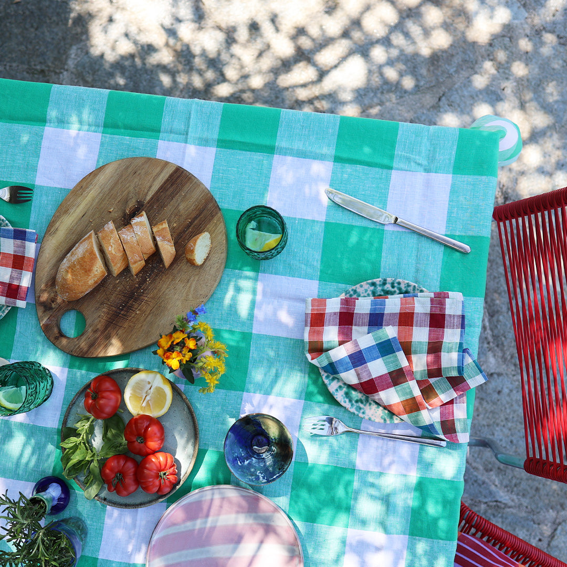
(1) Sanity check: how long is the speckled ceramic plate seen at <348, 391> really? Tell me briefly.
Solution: Roughly 0.199 meters.
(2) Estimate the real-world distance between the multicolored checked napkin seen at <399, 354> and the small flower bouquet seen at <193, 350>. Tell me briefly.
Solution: Somewhere around 0.286 meters.
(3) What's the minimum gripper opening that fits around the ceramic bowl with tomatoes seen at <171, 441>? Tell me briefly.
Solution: 0.200 meters wide.
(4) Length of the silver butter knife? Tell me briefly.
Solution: About 0.230 meters, I think.
